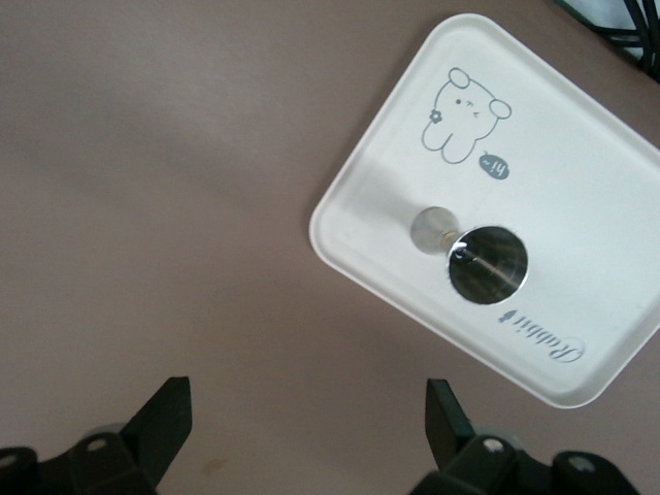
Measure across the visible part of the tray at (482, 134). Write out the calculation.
Actual size ≈ 22.4 cm
Edges: (442, 335), (594, 102)
Size in pixels = √((594 - 442)² + (335 - 102)²) = 278 px
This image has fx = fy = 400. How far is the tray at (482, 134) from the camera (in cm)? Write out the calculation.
Depth = focal length · actual size / size in pixels = 400 · 22.4 / 278 = 32.2 cm
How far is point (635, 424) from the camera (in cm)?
38.3
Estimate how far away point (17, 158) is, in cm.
31.6
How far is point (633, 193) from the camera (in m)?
0.33
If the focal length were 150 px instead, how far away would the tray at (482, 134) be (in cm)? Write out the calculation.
Depth = focal length · actual size / size in pixels = 150 · 22.4 / 278 = 12.1 cm
